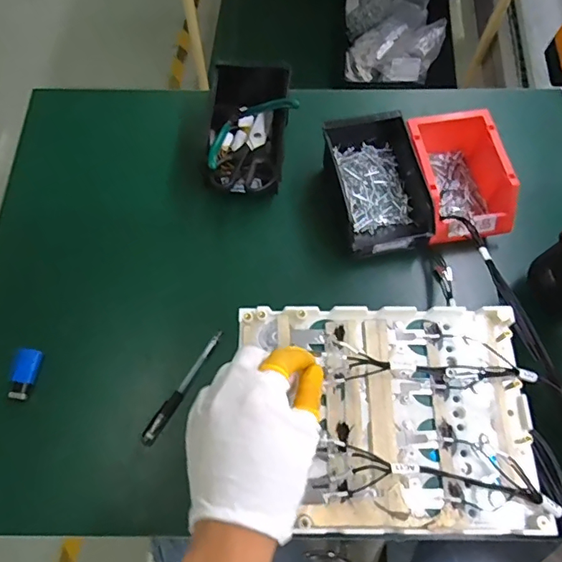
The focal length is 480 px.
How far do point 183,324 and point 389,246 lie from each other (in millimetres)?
274

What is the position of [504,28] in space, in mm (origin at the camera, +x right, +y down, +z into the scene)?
(621, -703, 1337)

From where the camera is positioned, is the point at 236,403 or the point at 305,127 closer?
the point at 236,403

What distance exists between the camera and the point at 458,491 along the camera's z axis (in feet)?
1.211

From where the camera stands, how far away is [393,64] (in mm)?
1548

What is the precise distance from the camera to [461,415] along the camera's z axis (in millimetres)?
397

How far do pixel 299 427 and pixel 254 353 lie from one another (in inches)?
2.47

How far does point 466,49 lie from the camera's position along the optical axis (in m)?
2.023

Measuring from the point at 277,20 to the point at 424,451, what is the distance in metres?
1.694

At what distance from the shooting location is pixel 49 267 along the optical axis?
599mm

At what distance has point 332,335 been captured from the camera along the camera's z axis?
1.371ft

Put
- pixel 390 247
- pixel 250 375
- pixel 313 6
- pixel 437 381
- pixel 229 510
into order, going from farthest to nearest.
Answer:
pixel 313 6 → pixel 390 247 → pixel 437 381 → pixel 250 375 → pixel 229 510

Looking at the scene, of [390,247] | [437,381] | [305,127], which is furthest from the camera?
[305,127]

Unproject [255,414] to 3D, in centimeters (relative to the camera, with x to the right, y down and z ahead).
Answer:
(-1.6, 8.5, 30.5)

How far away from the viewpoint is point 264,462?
0.301 m

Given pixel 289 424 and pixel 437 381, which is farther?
pixel 437 381

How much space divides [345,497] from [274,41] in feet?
5.427

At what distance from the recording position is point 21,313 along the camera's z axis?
1.881ft

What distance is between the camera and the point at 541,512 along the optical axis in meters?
0.354

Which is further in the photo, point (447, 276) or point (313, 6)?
point (313, 6)

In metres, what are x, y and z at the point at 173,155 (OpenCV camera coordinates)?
(-0.151, -0.177, 0.676)

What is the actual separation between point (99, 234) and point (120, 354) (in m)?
0.161

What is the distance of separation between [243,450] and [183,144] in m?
0.500
